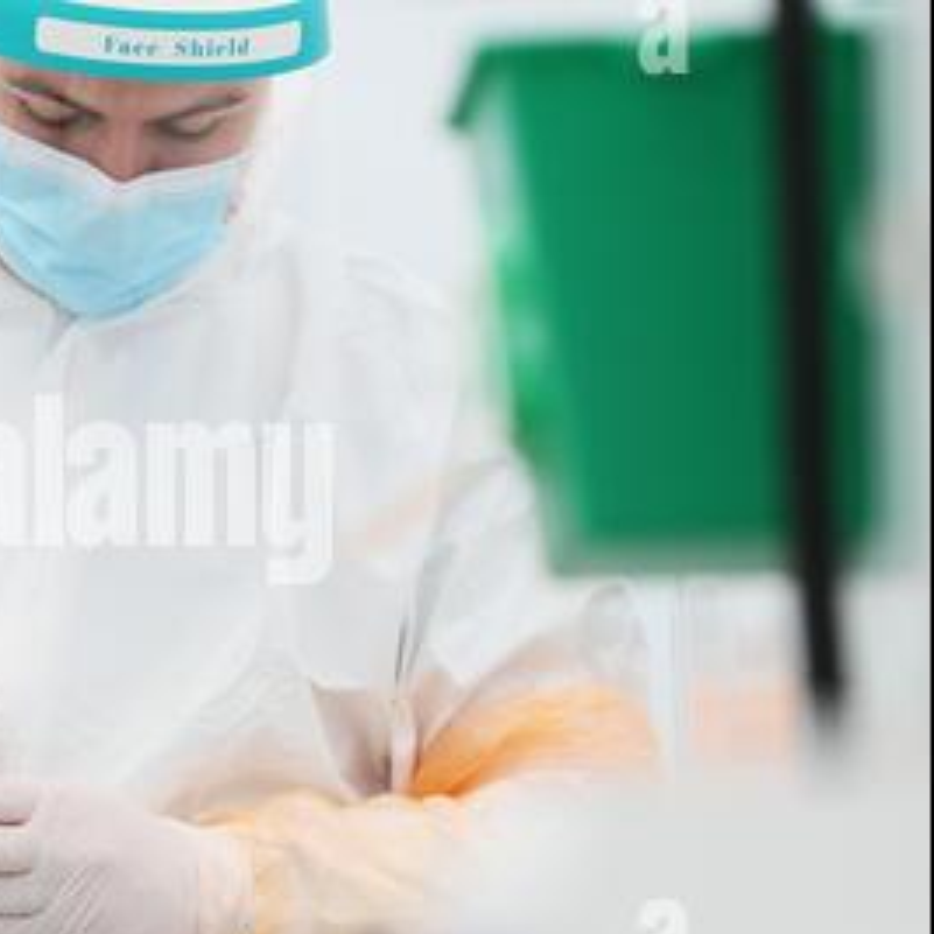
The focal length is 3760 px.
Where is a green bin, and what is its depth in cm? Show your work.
Pixel: (666, 295)
Opposite edges: (631, 43), (708, 568)
Apparent size = √((708 - 631)² + (568 - 43)²) = 531 px
True size ≈ 22.9 cm
Depth = focal length × true size / apparent size = 3760 × 22.9 / 531 = 162.2 cm
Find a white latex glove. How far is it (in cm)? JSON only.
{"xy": [71, 876], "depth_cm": 191.3}
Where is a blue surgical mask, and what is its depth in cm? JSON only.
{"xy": [96, 222], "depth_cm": 196.4}
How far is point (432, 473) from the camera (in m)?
2.01
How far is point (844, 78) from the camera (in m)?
1.54
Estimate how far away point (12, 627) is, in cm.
195.9
